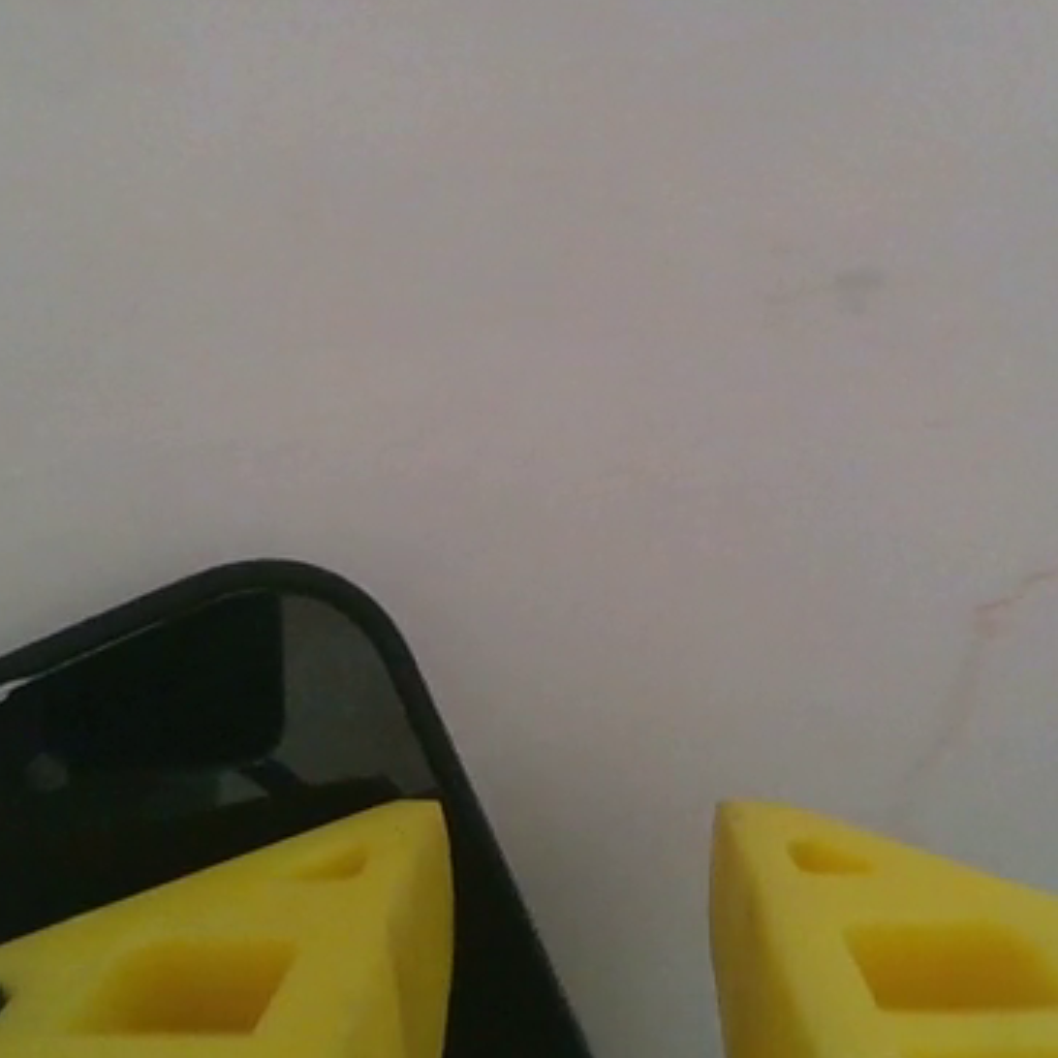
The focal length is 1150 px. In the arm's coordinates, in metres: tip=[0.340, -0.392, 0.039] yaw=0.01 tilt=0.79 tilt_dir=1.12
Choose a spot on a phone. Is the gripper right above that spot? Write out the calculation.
Phone: at (239, 710)
Going straight down, the gripper lands at: (510, 841)
Offset right in the image: about -0.026 m
Offset up in the image: about 0.012 m
Image right, in the arm's axes = (cos(yaw), sin(yaw)) = (cos(0.01), sin(0.01)) = (1.000, 0.010)
Image up, in the arm's axes = (-sin(yaw), cos(yaw)) = (-0.010, 1.000)
Move = offset right * image right + offset up * image up = -0.026 * (1.000, 0.010) + 0.012 * (-0.010, 1.000) = (-0.026, 0.012) m
Target = tip + move = (0.340, -0.392) + (-0.026, 0.012) = (0.314, -0.380) m
Distance to move = sqrt((-0.026)^2 + 0.012^2) = 0.029 m
Lined up (within 0.02 m)? 0.029 >= 0.02, so no
